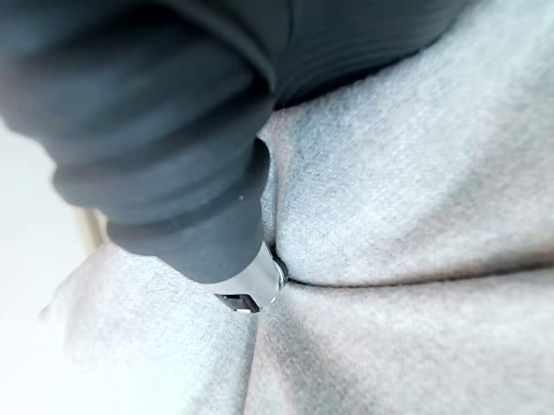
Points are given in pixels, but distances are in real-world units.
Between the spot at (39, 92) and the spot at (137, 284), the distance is 3.2 inches.
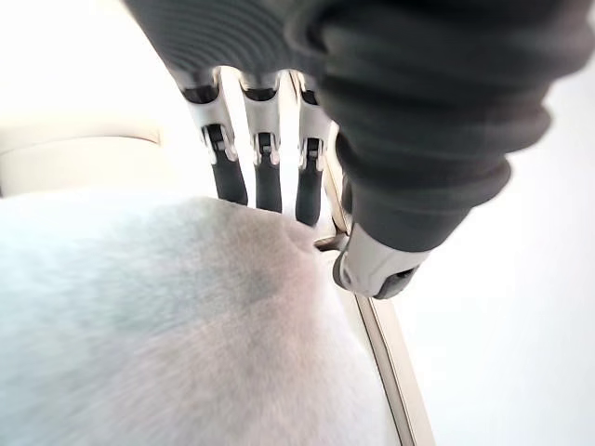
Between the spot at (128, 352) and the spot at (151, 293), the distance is 0.8 inches.
